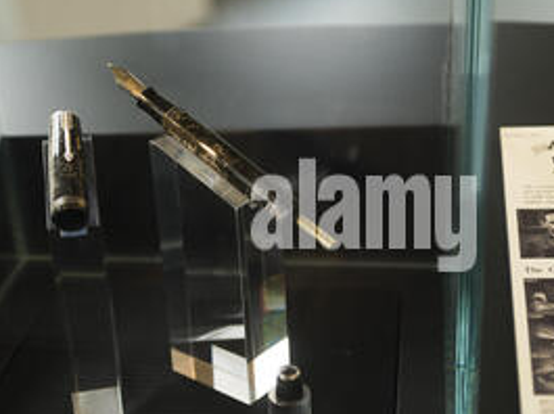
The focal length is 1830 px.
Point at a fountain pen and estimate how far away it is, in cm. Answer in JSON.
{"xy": [205, 145], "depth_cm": 77.8}
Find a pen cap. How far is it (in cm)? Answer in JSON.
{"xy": [65, 172], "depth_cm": 75.0}
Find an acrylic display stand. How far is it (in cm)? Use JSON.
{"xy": [86, 312], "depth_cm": 77.9}
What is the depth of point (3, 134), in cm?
94.2
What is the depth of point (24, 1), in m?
0.952
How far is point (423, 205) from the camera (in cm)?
92.2
